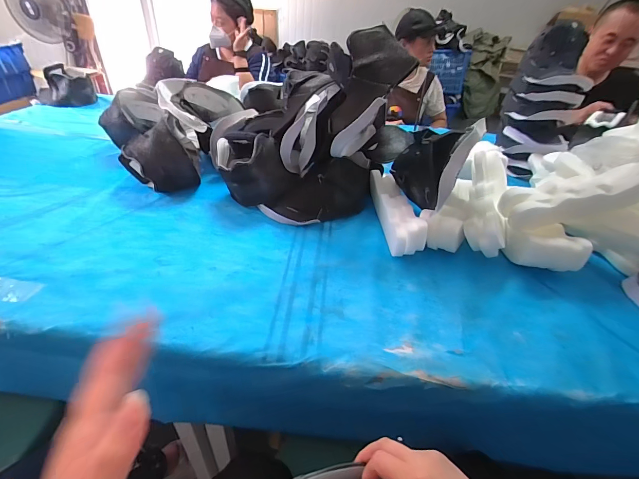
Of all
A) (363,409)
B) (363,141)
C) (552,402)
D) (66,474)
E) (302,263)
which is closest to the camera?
(66,474)

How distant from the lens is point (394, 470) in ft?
0.98

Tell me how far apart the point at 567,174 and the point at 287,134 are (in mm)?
575

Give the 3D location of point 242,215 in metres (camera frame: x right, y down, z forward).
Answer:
(-0.184, -0.058, 0.786)

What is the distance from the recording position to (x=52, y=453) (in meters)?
0.18

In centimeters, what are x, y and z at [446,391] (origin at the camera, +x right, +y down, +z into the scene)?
(18.5, 22.1, 47.8)

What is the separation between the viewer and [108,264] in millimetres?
608

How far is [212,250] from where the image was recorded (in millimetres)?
672

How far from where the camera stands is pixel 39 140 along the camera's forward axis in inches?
40.16

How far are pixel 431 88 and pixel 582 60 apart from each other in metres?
0.56

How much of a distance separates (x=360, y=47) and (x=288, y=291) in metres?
0.48

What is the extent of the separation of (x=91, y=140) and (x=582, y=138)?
1556 mm

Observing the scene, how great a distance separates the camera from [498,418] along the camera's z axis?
522mm

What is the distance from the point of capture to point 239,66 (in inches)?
63.11

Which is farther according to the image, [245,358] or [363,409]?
[363,409]

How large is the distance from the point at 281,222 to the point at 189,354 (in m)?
0.36

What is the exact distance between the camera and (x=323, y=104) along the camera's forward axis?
713 mm

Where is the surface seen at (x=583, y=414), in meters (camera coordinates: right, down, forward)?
(0.389, 0.258, 0.483)

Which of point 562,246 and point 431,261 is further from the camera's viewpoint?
point 431,261

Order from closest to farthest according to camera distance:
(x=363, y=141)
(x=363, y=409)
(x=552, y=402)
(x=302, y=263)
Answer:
(x=552, y=402) < (x=363, y=409) < (x=302, y=263) < (x=363, y=141)

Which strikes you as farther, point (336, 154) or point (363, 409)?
point (336, 154)

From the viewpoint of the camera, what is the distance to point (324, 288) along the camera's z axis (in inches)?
23.74

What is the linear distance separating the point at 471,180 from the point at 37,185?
3.428 ft
